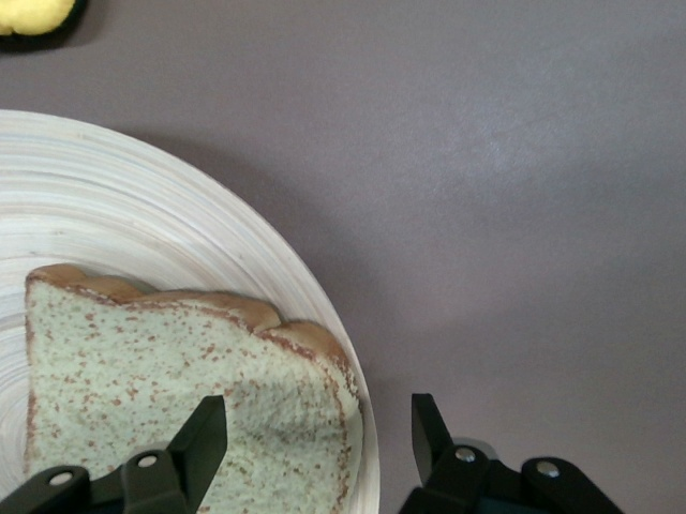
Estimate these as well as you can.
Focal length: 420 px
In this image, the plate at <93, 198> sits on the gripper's left.
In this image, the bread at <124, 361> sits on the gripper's left.
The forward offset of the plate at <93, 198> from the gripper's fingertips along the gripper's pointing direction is 0.9 cm.
